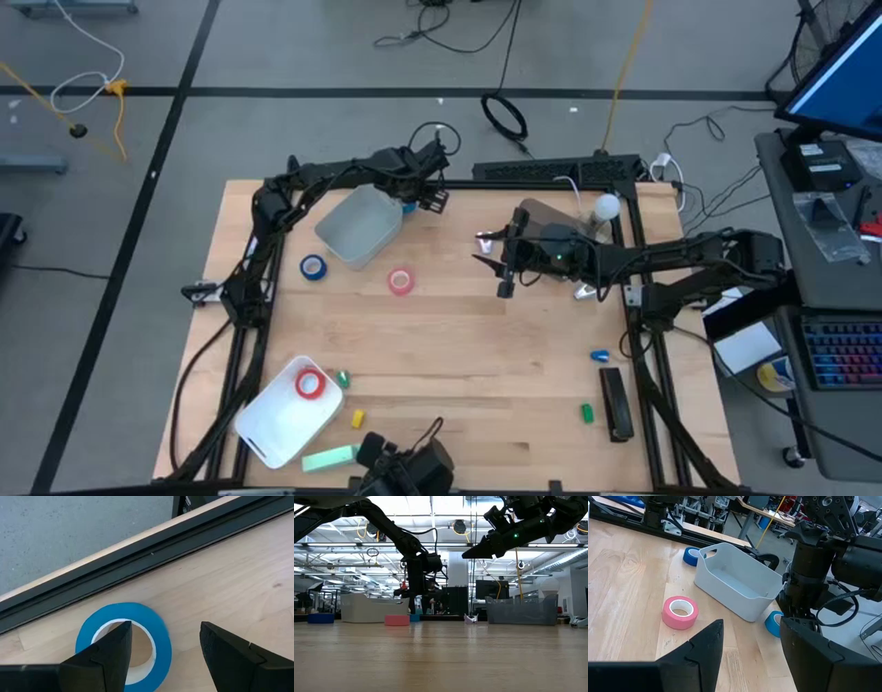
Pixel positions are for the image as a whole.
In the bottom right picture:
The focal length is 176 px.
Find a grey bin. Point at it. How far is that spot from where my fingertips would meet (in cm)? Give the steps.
Where the fingertips would meet: at (751, 624), depth ≈ 10.9 cm
Grey bin: at (738, 583), depth ≈ 50.0 cm
Forward = object depth - fingertip depth = 50.0 - 10.9 = 39.1 cm
Right of the fingertips ≈ 0.3 cm
Down from the fingertips ≈ -5.2 cm
Distance = √(forward² + right² + down²) = √(39.1² + 0.3² + (-5.2)²) = 39.4 cm
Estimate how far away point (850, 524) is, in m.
0.24
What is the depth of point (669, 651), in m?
0.27
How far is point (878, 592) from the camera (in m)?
0.24
